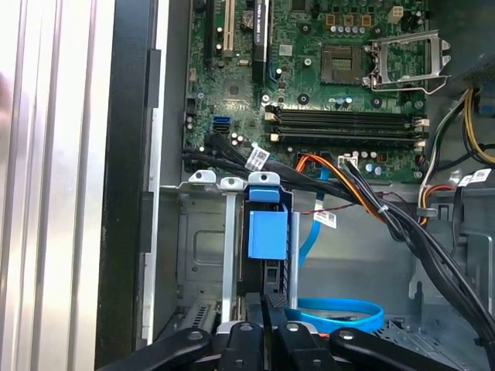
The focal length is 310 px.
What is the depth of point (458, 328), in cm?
25.9
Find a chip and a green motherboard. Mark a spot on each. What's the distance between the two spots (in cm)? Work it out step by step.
Chip: pixel (341, 59), depth: about 31.4 cm
Green motherboard: pixel (317, 66), depth: about 31.5 cm
Gap across the image: about 2.5 cm
Depth gap = 31.5 - 31.4 = 0.1 cm
Total distance = sqrt(gap across the image^2 + depth gap^2) = sqrt(2.5^2 + 0.1^2) = 2.5 cm
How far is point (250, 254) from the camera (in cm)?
16.6
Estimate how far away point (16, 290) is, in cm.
32.6
